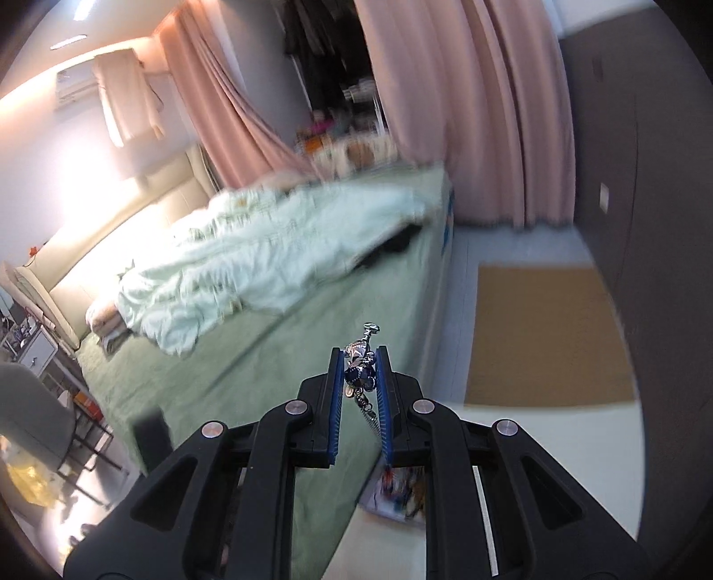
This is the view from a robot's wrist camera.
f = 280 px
depth of the spot at (160, 174)	170 cm
range to the spot at (347, 68)	193 cm
point-to-point distance the spot at (327, 262)–the spot at (160, 174)	201 cm
the spot at (268, 304) / the spot at (347, 68) distance	237 cm
